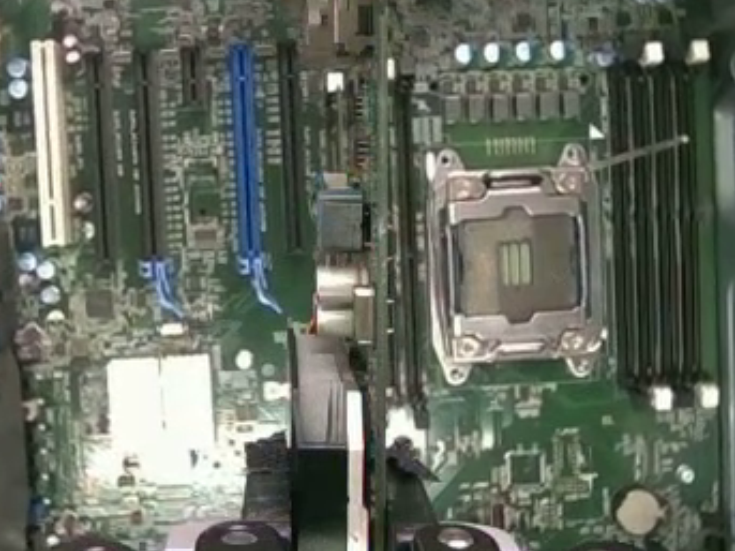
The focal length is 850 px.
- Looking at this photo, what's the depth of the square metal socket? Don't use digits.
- three hundred seventy-five millimetres
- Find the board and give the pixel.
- (551,457)
